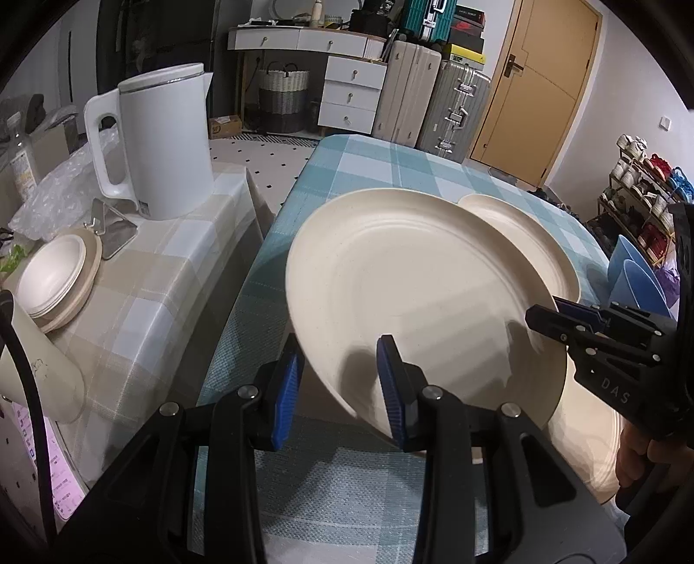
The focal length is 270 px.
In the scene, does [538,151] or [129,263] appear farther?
[538,151]

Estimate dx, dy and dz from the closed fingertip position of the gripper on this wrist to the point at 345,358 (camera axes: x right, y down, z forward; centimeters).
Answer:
(0.3, 1.0, 0.3)

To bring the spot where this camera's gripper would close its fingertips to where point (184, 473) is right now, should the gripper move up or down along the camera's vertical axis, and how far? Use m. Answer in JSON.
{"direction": "down", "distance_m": 0.020}

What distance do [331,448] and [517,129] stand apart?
304.1 centimetres

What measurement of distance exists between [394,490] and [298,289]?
0.14m

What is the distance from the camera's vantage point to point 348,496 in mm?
118

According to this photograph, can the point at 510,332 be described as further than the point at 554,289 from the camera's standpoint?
No

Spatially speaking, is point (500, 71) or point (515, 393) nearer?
point (515, 393)

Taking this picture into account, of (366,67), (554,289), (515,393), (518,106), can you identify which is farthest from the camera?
(518,106)

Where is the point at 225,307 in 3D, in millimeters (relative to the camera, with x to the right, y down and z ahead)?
(-229, 70, 494)

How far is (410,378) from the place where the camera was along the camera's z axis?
85 mm

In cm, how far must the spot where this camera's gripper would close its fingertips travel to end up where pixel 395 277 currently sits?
7.1

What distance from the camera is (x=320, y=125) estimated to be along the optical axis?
178.3 cm

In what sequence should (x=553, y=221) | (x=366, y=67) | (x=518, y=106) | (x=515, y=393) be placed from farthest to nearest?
(x=518, y=106), (x=366, y=67), (x=553, y=221), (x=515, y=393)

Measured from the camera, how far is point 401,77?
1.41 m

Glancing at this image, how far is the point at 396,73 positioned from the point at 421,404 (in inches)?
76.84

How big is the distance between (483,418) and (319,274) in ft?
0.40

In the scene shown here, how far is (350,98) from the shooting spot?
1.58 metres

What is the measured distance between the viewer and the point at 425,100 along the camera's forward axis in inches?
59.55

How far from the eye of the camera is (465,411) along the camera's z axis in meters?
0.06

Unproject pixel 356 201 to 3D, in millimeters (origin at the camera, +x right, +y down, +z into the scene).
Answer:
(13, -54, 196)

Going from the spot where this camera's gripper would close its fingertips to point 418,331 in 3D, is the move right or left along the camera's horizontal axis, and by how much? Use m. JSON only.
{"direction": "right", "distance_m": 0.049}

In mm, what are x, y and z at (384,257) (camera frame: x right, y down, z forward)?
(32, -11, 189)

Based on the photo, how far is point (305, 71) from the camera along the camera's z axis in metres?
1.53

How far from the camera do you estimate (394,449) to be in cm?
14.3

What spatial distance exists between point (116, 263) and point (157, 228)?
96 mm

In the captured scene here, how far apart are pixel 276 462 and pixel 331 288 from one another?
0.12 metres
